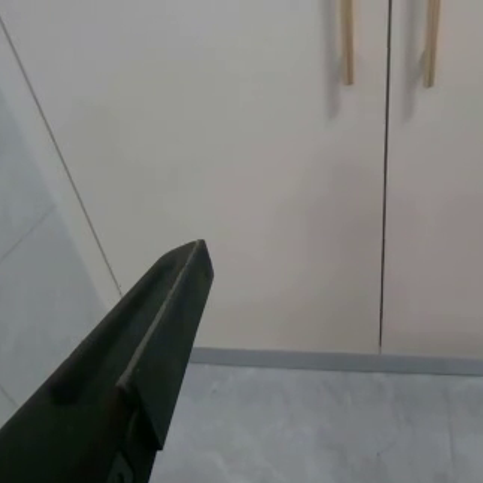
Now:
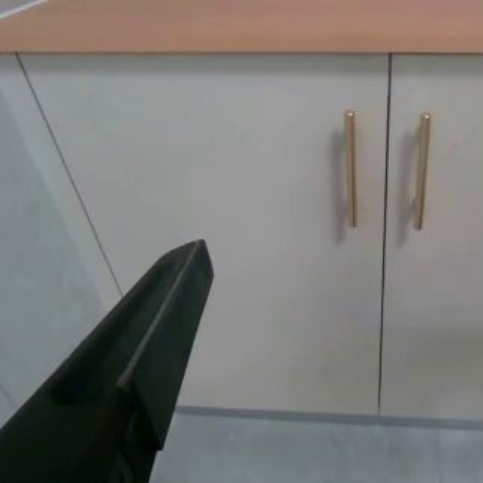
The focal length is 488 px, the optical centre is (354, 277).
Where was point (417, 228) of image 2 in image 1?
[428, 86]
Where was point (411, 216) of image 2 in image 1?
[420, 76]
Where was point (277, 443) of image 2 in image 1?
[266, 392]
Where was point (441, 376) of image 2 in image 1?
[453, 301]
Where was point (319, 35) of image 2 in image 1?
out of view
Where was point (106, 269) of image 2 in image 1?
[61, 163]
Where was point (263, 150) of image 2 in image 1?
out of view
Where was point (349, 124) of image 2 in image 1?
out of view
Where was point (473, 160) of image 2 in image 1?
out of view
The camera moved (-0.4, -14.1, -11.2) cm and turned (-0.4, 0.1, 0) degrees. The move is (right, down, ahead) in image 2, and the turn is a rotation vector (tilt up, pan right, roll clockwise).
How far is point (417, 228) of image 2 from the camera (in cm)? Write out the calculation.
Same point in image 1: (428, 86)
Lens distortion: small
Without the rotation = (428, 86) rotated by (0.4, -0.1, 0) degrees = (427, 82)
Shift in y = 82 - 228 = -146 px
Pixels from centre = 82 - 277 = -195 px
Depth = (focal length * move down - pixels from centre * move ahead) / shift = (488 * (-14.1) - (-195) * (-11.2)) / (-146) = (-6880.8 - 2184) / (-146) = -9064.8 / (-146) = 62.1 cm
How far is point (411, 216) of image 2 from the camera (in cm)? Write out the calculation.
Same point in image 1: (420, 76)
Lens distortion: small
Without the rotation = (420, 76) rotated by (0.4, -0.1, 0) degrees = (419, 72)
Shift in y = 72 - 216 = -144 px
Pixels from centre = 72 - 277 = -205 px
Depth = (focal length * move down - pixels from centre * move ahead) / shift = (488 * (-14.1) - (-205) * (-11.2)) / (-144) = (-6880.8 - 2296) / (-144) = -9176.8 / (-144) = 63.7 cm
